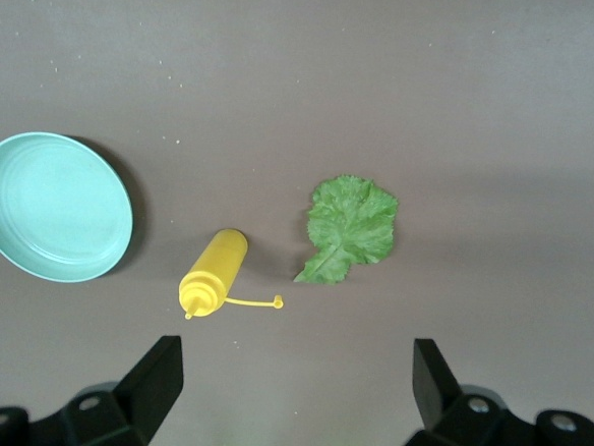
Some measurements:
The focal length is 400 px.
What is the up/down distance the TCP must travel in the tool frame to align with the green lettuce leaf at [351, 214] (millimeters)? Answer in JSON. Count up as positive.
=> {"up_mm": 6}
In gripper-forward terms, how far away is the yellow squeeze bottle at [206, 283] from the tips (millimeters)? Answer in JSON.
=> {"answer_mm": 221}
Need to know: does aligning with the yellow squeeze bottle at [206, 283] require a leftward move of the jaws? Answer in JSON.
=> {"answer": true}
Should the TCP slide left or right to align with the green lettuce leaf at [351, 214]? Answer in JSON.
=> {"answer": "right"}
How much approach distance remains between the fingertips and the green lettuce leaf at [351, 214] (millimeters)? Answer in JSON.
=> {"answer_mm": 343}
